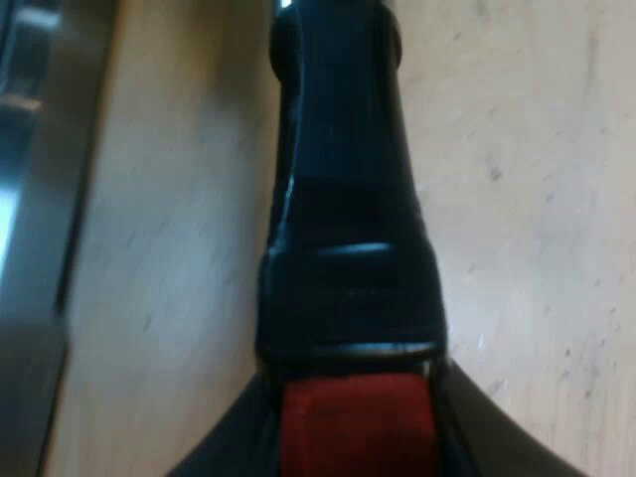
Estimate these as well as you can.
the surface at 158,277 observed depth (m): 0.226
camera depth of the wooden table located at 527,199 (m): 0.241
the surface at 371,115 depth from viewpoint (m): 0.102
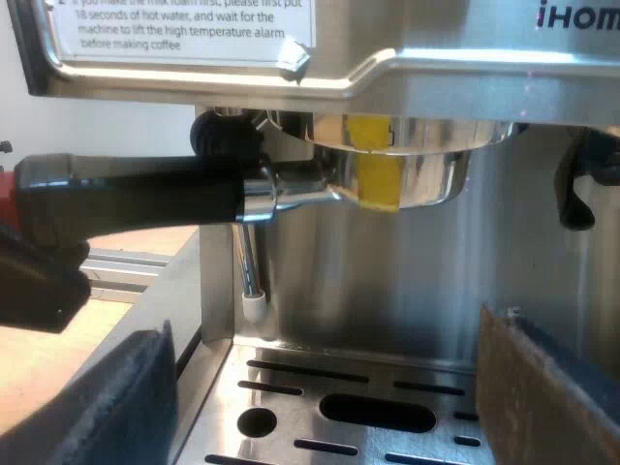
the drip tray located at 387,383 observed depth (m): 0.307
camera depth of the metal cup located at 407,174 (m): 0.204
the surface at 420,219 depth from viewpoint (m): 0.290
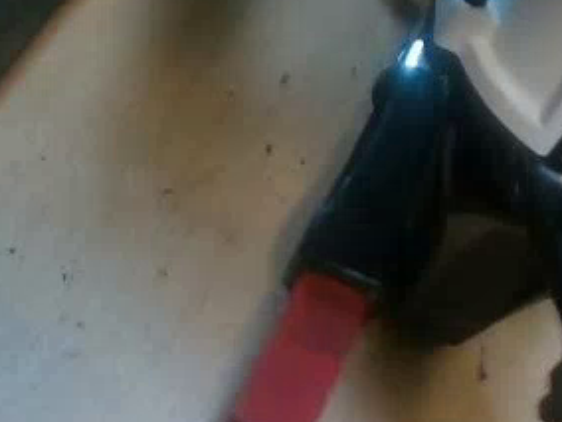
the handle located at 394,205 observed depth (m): 0.310
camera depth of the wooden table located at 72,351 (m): 0.314
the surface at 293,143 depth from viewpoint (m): 0.353
